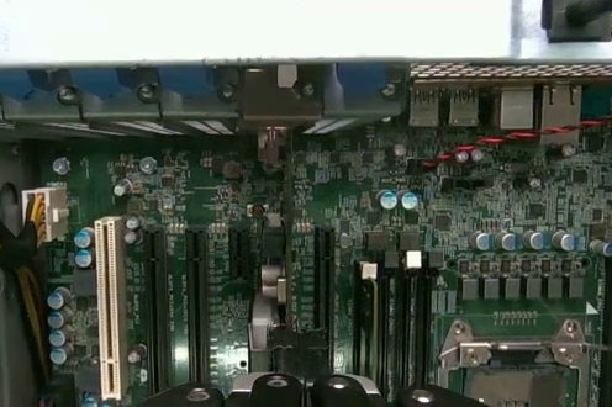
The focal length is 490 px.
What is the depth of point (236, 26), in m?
0.081
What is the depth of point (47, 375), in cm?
23.6
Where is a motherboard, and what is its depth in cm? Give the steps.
Location: (306, 253)
Edges: (47, 252), (607, 272)
Span in the image = √((607 − 47)² + (272 − 252)²) = 560 px
Real span ≈ 27.4 cm
Distance = focal length × real span / span in the image = 490 × 27.4 / 560 = 24.0 cm
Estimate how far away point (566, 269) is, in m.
0.235
